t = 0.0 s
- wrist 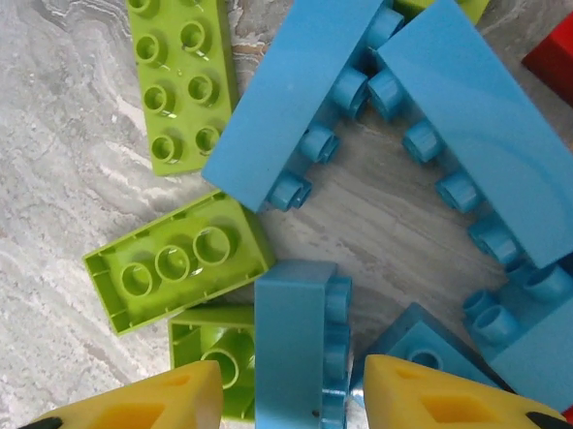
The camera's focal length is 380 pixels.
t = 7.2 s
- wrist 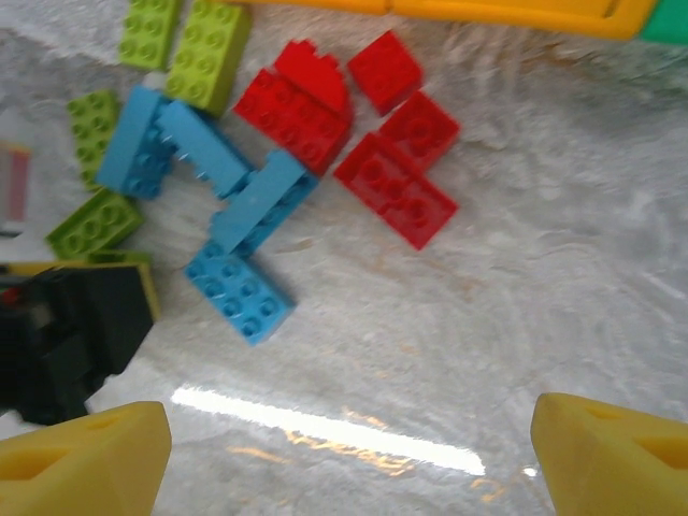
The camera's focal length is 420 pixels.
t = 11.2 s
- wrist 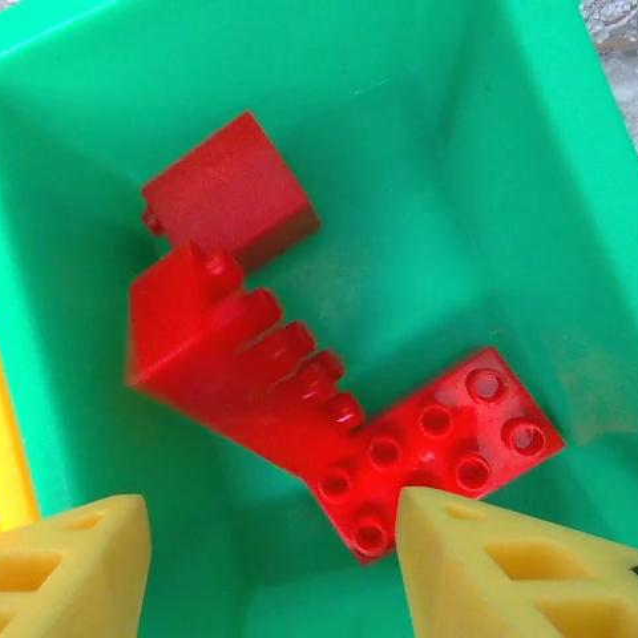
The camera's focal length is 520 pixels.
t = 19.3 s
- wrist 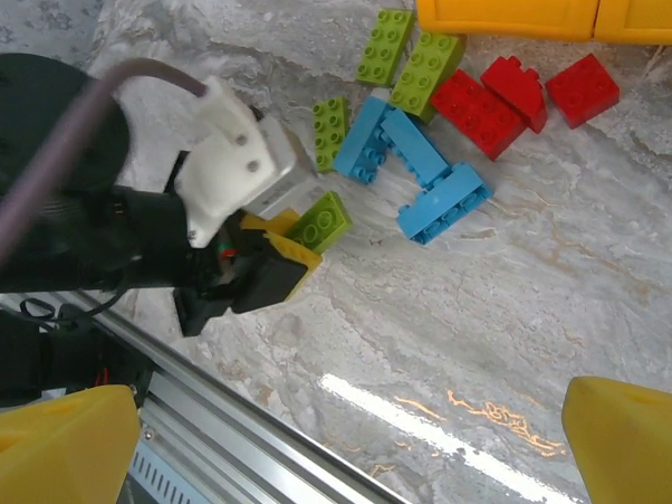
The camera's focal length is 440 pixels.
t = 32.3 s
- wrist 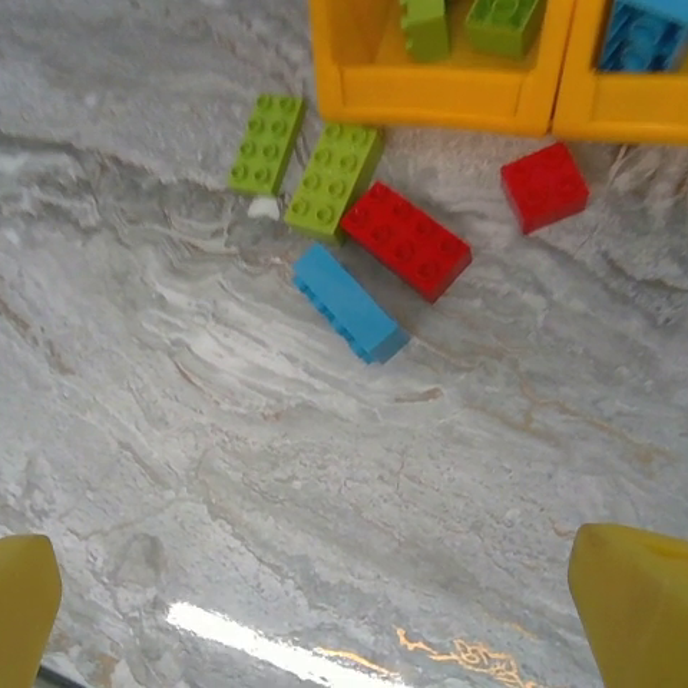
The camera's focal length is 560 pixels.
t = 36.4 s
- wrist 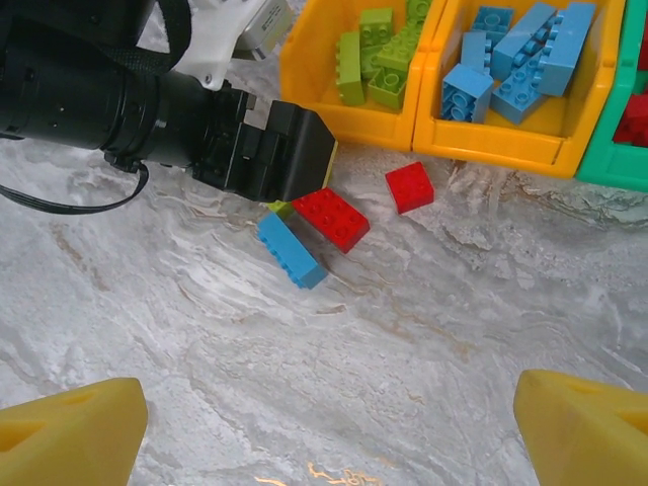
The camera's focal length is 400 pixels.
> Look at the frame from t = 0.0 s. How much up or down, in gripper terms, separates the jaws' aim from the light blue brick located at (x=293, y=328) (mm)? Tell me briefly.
I'd say 6 mm up.
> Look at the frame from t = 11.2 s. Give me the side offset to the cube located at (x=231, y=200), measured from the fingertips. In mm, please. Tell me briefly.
10 mm to the left, approximately.
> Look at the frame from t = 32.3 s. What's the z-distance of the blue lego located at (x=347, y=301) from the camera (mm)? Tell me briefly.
275 mm or so.
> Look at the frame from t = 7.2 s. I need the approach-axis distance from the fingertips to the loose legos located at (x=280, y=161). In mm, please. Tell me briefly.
159 mm ahead.
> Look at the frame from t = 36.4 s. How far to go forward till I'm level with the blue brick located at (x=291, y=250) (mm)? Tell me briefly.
About 211 mm.
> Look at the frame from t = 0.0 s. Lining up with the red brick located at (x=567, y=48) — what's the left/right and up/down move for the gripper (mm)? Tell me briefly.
Move 66 mm to the right and 73 mm up.
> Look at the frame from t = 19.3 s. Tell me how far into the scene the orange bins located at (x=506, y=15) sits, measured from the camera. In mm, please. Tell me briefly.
Depth: 285 mm.
